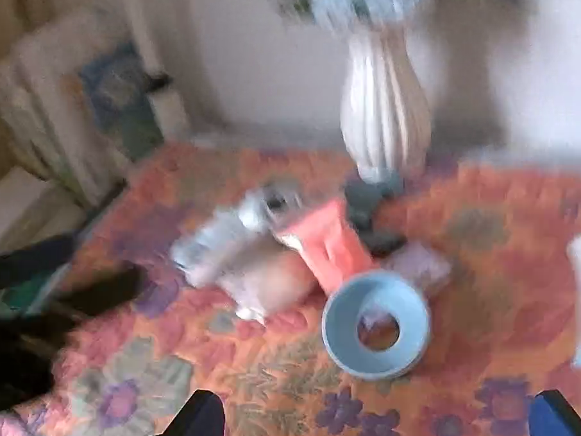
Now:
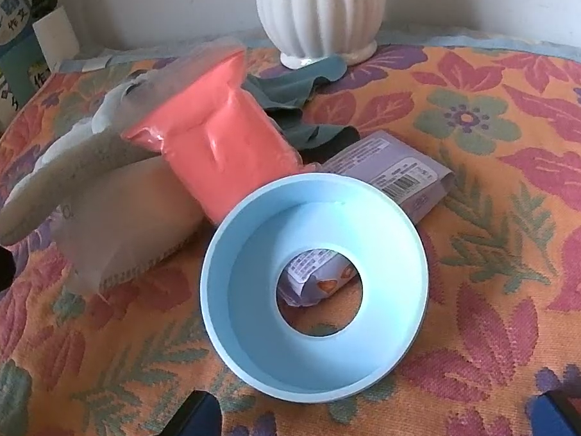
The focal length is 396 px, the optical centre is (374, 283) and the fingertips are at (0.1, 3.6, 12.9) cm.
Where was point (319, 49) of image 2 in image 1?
[384, 165]
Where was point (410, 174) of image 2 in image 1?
[431, 269]
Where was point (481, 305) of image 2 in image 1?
[462, 342]
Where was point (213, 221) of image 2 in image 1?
[326, 291]
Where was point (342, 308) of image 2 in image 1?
[389, 338]
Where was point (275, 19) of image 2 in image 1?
[354, 139]
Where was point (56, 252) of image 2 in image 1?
[206, 291]
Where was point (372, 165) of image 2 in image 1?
[411, 262]
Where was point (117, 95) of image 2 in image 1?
[261, 204]
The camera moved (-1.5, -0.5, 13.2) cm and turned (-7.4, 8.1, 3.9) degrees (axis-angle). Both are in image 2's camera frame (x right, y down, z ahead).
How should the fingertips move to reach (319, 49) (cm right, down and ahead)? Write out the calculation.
Same point in image 1: (384, 165)
Lens distortion: too large to triangulate
Estimated depth ≈ 23.5 cm
Right of the camera ≈ -3.8 cm
Down from the camera ≈ -16.1 cm
From the fingertips = (right, down, depth) - fingertips = (-3.8, -16.1, 23.5) - (0.1, 3.6, 12.9) = (-3.9, -19.7, 10.6) cm
Is that point where the fingertips would close? no
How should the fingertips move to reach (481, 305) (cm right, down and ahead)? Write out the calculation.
Same point in image 1: (462, 342)
Lens distortion: small
Corrected for the turn = (462, 342) rotated by (7.4, -8.1, -3.9) degrees = (406, 286)
Shift in x = 406 - 481 = -75 px
Pixels from centre = 406 - 374 = 32 px
Depth = (focal length × move right - pixels from centre × move ahead) / shift = (396 × (-1.5) - 32 × 13.2) / (-75) = (-594 - 422.4) / (-75) = -1016.4 / (-75) = 13.6 cm
Right of the camera = (x - centre x) × depth / focal length = (481 - 374) × 13.6 / 396 = 3.7 cm
Down from the camera = (y - centre y) × depth / focal length = (305 - 283) × 13.6 / 396 = 0.8 cm
From the fingertips = (right, down, depth) - fingertips = (3.7, 0.8, 13.6) - (0.1, 3.6, 12.9) = (3.6, -2.8, 0.7) cm
Is that point where the fingertips would close? no
